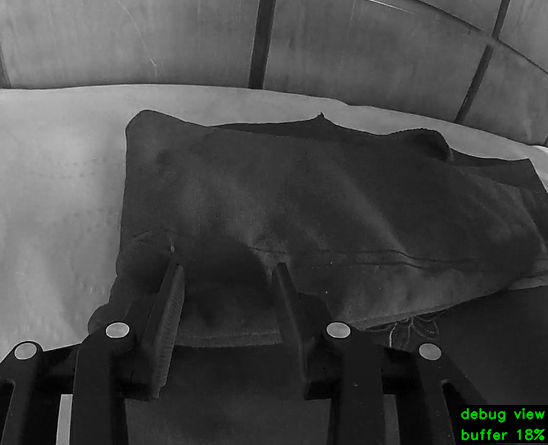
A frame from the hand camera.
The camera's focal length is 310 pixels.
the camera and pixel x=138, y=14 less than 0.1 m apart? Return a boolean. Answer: false
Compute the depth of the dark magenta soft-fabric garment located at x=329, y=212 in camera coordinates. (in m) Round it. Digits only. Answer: 0.19
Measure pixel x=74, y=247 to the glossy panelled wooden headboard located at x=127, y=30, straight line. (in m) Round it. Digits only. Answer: 0.30
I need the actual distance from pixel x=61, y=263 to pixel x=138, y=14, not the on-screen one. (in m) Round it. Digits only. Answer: 0.31
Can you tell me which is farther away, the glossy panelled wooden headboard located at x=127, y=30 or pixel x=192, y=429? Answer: glossy panelled wooden headboard located at x=127, y=30
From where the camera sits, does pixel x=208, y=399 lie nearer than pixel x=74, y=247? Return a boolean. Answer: true
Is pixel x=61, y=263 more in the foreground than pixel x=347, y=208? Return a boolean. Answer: true
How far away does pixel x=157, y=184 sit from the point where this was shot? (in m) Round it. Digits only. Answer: 0.17
